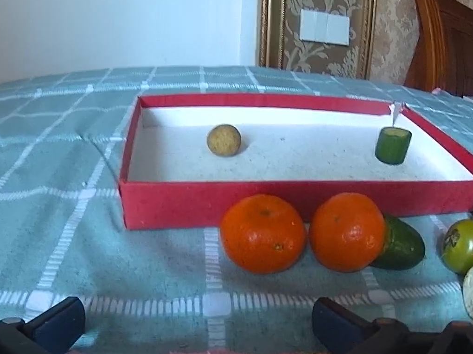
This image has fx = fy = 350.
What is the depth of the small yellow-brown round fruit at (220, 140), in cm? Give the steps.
Real size ≈ 2.8 cm
Endpoints: (207, 140), (241, 140)
Size in the image = 241 - 207 = 34 px
Depth = focal length * real size / size in the image = 350 * 2.8 / 34 = 28.8 cm
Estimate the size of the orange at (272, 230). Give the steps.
Real size ≈ 4.3 cm
Endpoints: (224, 247), (302, 221)
Size in the image = sqrt((302 - 224)^2 + (247 - 221)^2) = 82 px
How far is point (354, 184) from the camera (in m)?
0.196
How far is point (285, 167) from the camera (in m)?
0.277
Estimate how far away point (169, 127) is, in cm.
34.8
